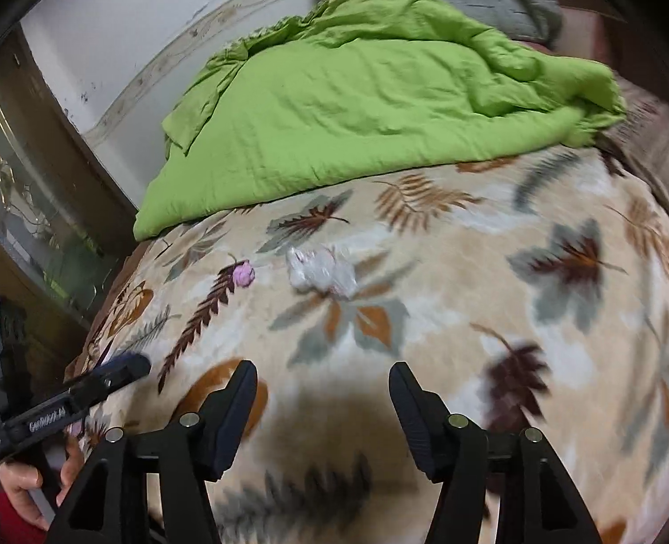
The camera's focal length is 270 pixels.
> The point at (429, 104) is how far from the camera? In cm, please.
43.2 centimetres.
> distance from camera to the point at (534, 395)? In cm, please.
14.3 centimetres.
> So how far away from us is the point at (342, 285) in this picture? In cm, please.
27.7 centimetres.
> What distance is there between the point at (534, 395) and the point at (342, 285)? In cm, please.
20.5 centimetres.
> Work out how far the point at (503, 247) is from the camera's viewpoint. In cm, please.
25.1 centimetres.
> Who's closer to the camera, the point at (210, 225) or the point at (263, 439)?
The point at (263, 439).
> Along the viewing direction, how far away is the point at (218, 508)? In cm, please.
15.6 centimetres.
